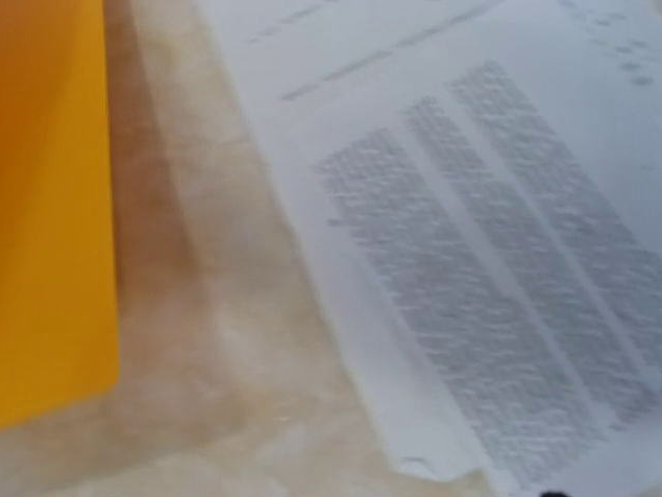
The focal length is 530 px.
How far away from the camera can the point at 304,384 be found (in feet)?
0.719

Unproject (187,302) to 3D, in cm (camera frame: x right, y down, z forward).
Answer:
(-6.7, 2.5, 24.1)

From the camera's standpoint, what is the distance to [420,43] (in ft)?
0.808

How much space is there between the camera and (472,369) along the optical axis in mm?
204

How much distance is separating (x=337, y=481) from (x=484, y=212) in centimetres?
12.7

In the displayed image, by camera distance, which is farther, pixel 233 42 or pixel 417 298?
pixel 233 42

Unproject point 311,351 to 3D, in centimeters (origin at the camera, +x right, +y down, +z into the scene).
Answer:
(-0.8, 4.3, 22.2)

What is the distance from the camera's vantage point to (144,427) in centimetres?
23.1

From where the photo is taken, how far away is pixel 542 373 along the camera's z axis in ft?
0.649

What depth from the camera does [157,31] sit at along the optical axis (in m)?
0.289

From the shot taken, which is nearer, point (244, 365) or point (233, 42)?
point (244, 365)

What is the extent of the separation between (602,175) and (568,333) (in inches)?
2.72

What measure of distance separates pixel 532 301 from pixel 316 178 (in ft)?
0.354

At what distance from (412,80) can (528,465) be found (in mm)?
174

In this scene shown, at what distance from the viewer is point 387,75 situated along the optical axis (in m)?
0.246

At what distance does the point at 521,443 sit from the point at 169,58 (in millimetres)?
260

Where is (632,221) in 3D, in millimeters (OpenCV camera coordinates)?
(125, -11, 204)

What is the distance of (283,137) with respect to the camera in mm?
250

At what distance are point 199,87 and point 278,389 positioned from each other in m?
0.161

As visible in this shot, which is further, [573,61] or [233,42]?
[233,42]

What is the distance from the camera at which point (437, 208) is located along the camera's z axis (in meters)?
0.224
